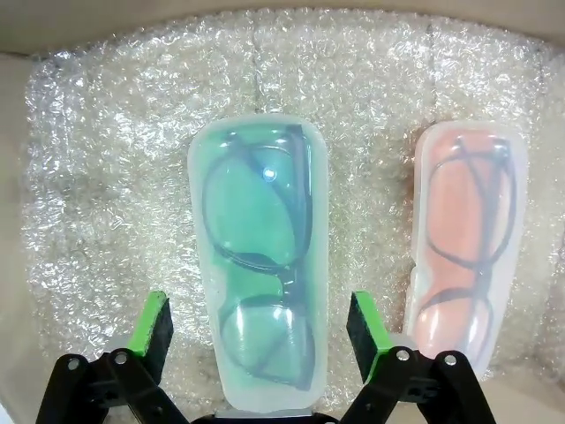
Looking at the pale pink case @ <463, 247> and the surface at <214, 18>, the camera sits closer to the surface at <214, 18>.
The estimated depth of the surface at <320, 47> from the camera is 14 cm.
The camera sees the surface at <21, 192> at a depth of 16 cm.
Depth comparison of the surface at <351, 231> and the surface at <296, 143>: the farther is the surface at <351, 231>.
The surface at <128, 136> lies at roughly 15 cm from the camera.
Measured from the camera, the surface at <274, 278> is 15 cm away.
